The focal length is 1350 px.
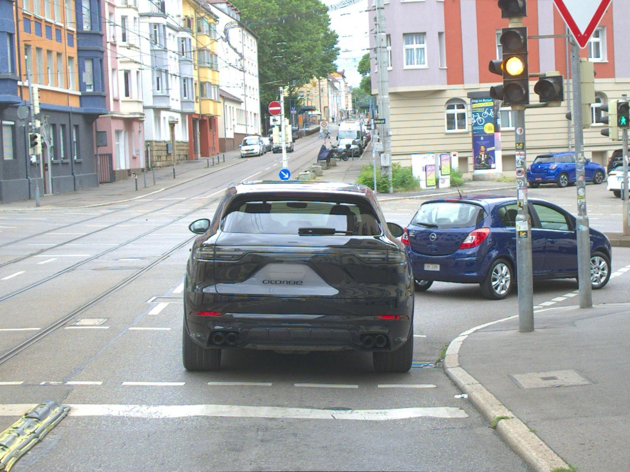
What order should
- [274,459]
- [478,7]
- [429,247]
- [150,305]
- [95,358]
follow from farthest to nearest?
[478,7] → [429,247] → [150,305] → [95,358] → [274,459]

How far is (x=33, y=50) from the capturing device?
61403mm

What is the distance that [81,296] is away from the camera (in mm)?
19118

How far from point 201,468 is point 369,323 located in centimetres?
314

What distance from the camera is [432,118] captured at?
223 ft

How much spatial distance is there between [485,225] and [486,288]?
0.91 metres

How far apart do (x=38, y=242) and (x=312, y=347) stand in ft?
74.9

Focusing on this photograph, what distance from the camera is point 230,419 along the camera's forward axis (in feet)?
30.9

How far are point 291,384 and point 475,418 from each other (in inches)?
79.1

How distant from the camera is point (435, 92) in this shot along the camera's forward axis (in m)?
67.7

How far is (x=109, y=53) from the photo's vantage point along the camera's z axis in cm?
7344

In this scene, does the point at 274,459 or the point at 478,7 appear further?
the point at 478,7

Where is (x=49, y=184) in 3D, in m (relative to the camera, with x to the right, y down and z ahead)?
(-12.38, -2.40, 62.92)

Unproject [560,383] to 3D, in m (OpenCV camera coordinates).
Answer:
(1.94, 1.17, 10.70)

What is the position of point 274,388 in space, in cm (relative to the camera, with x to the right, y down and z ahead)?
(-33, 122, 1086)

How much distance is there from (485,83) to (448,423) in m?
59.5

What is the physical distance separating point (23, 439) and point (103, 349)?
503 cm

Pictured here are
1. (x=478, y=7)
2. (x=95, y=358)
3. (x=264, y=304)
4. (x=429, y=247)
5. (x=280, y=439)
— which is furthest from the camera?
(x=478, y=7)

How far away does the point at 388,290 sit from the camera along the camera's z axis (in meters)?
10.6

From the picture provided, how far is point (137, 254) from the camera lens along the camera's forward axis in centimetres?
2719

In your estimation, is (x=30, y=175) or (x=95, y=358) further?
(x=30, y=175)

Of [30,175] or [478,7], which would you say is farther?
[478,7]

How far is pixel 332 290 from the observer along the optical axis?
34.5 feet
